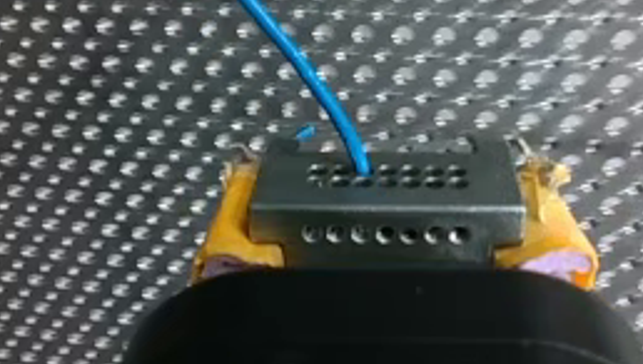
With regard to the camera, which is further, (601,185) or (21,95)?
(21,95)

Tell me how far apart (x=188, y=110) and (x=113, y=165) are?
62 mm

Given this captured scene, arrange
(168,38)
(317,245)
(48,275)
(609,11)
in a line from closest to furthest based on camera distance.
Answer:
(317,245) < (609,11) < (168,38) < (48,275)

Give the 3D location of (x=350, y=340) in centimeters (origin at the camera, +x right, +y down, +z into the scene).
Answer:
(0.3, 1.7, 8.1)

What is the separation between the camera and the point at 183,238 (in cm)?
44.3

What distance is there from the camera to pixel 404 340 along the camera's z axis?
0.264 feet

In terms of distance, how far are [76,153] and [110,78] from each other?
0.180 ft

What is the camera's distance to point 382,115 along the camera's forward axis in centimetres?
37.4

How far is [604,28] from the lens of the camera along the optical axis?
12.74 inches

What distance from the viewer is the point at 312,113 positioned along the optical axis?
0.39 m

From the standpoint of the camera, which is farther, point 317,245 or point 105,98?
point 105,98

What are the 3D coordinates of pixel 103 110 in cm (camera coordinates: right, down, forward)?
(-12.0, -4.0, 42.8)

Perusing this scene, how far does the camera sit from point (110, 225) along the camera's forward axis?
45.7 centimetres

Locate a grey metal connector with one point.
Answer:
(382, 195)

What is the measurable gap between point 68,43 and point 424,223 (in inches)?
13.72

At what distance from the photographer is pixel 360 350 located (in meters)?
0.08

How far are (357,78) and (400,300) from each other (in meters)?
0.29

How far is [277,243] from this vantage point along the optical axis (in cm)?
12.1
